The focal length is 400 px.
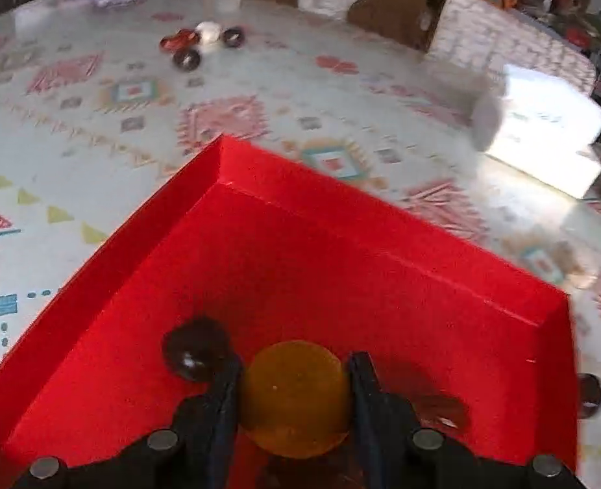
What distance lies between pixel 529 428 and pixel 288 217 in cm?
17.8

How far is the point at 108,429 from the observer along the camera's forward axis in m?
0.128

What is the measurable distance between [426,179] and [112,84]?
276 millimetres

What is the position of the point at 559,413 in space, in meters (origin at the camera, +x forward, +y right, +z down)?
(0.156, 0.129, 0.082)

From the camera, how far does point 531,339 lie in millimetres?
207

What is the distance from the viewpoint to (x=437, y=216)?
10.64 inches

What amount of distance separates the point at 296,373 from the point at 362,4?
812 mm

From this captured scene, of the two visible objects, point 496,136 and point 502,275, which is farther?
point 496,136

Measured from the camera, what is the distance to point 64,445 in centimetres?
11.8

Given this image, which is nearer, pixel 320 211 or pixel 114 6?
pixel 320 211

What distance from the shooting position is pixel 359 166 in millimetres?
287

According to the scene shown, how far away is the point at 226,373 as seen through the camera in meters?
0.101

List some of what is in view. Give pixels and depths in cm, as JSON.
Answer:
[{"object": "shallow red rectangular cardboard tray", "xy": [362, 238], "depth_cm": 22.4}]

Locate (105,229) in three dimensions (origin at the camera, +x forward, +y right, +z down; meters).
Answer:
(0.196, -0.104, -0.009)

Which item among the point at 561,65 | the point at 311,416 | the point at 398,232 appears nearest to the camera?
the point at 311,416

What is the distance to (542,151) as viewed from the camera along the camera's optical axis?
1.101 ft

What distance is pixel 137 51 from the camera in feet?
1.163

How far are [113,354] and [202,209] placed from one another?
0.316 feet
